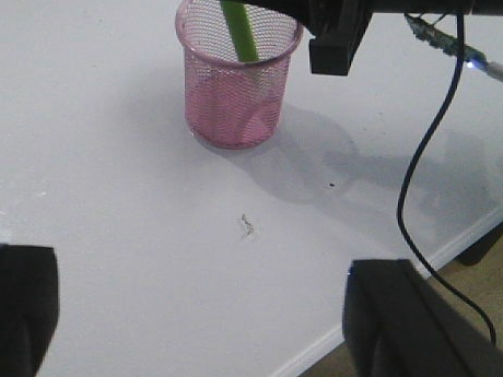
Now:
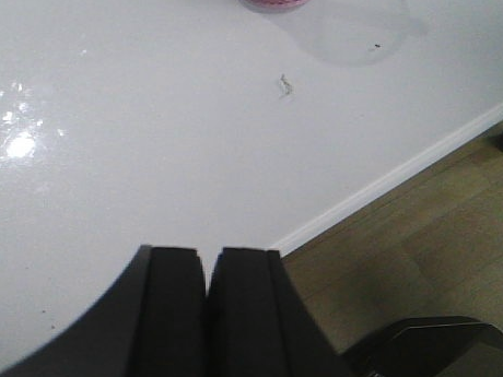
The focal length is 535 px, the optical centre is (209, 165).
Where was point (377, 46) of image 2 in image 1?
[332, 185]
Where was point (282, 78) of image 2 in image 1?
[243, 217]
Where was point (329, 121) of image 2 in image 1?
[291, 261]
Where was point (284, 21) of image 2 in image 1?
[243, 161]
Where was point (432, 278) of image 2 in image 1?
out of view
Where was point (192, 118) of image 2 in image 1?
[154, 260]
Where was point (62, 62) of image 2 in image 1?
[22, 205]
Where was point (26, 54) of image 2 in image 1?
out of view
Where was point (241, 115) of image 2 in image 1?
[202, 256]
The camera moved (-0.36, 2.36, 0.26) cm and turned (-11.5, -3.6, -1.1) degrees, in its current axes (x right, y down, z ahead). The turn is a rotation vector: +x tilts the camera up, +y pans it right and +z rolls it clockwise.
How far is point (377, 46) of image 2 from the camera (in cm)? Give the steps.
In image 1: (332, 185)
Lens distortion: small
Without the rotation = (332, 185) rotated by (11.5, 3.6, 1.1) degrees = (370, 79)
Parallax in y = 79 - 46 = 33 px
Pixels from centre = 79 - 165 = -86 px
Depth = (focal length · move down - pixels from centre · move ahead) / parallax = (535 · 2.36 - (-86) · 0.26) / 33 = (1262.6 - (-22.36)) / 33 = 1284.96 / 33 = 38.9 cm
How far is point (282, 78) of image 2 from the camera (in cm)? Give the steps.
In image 1: (243, 217)
Lens distortion: small
Without the rotation = (243, 217) rotated by (11.5, 3.6, 1.1) degrees = (277, 110)
Parallax in y = 110 - 78 = 32 px
Pixels from centre = 110 - 165 = -55 px
Depth = (focal length · move down - pixels from centre · move ahead) / parallax = (535 · 2.36 - (-55) · 0.26) / 32 = (1262.6 - (-14.3)) / 32 = 1276.9 / 32 = 39.9 cm
